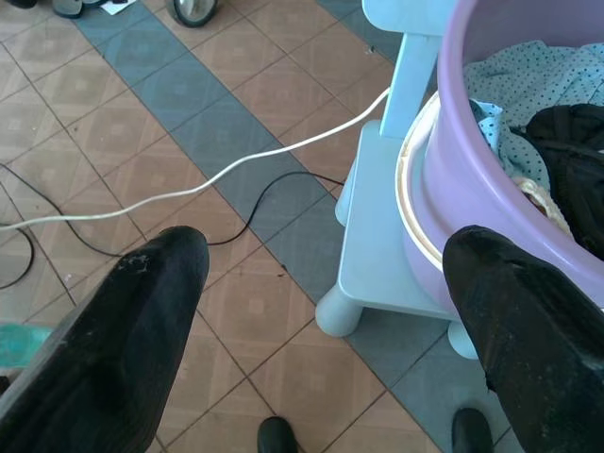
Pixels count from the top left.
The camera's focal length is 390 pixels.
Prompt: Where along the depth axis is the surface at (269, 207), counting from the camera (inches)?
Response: 34.5

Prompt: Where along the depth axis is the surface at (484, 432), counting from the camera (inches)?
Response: 27.1

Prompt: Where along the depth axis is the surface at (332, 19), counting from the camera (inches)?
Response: 41.2

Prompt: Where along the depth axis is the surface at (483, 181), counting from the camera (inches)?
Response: 8.6

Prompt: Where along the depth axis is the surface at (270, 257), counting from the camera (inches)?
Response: 33.1

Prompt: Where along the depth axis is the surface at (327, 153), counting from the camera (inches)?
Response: 36.1

